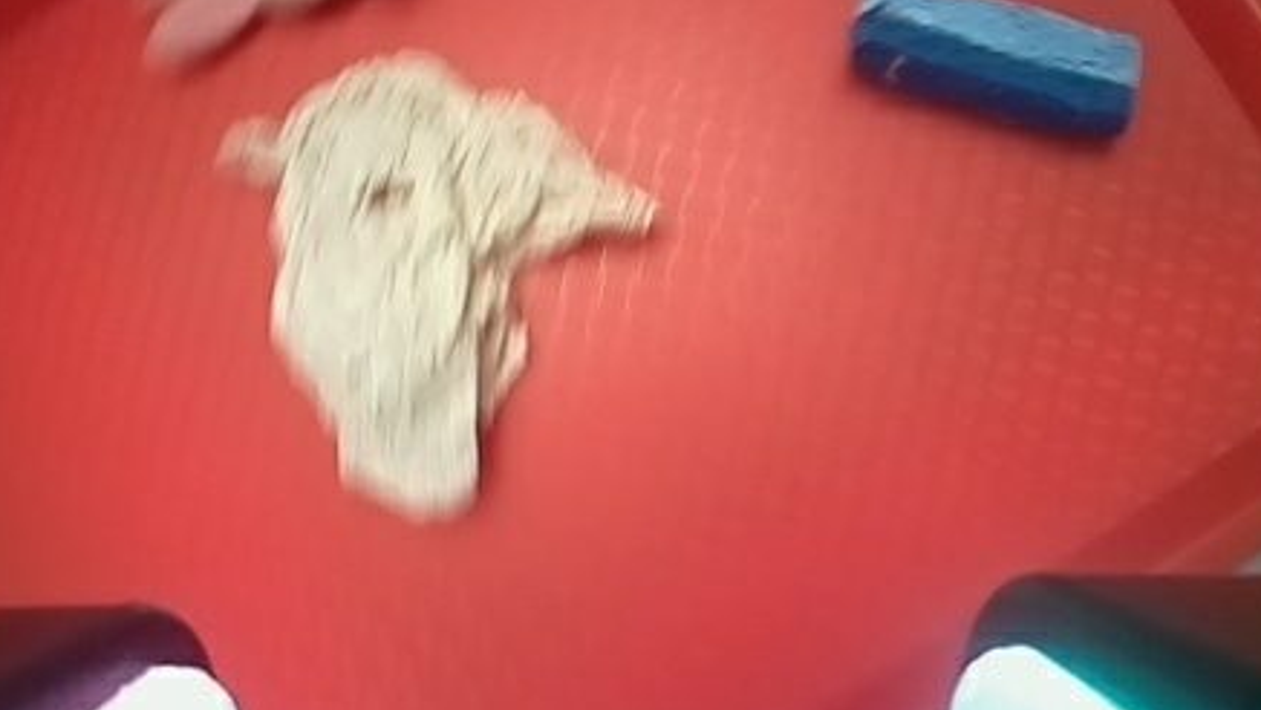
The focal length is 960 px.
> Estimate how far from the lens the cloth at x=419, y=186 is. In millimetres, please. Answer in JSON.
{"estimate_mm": 216}
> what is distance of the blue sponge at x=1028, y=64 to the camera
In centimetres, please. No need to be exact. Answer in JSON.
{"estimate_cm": 21}
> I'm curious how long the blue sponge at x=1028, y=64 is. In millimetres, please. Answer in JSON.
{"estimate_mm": 65}
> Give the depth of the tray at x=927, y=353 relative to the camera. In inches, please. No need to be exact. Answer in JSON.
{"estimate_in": 9}
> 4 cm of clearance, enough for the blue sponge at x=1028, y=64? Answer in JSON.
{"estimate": true}
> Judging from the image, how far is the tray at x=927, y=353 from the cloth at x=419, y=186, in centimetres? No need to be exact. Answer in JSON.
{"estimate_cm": 13}
